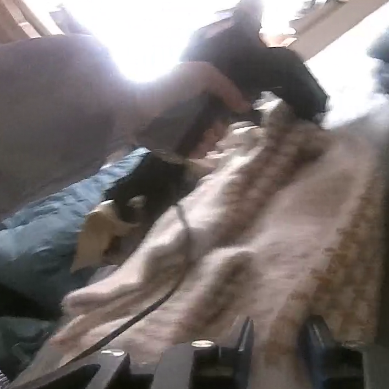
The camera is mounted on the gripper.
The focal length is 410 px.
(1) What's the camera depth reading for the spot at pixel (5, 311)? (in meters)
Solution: Approximately 0.96m.
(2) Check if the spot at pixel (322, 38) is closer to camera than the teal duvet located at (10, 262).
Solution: nope
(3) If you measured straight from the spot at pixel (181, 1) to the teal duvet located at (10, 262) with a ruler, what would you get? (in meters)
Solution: Just about 2.41m.
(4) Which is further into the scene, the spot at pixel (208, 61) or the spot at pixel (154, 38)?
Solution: The farther one is the spot at pixel (154, 38).
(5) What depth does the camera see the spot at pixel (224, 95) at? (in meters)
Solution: Maybe 0.31m.
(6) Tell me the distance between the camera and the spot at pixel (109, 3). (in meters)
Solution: The camera is 2.84m from the spot at pixel (109, 3).
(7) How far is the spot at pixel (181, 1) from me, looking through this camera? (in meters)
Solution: 2.77m from the camera.
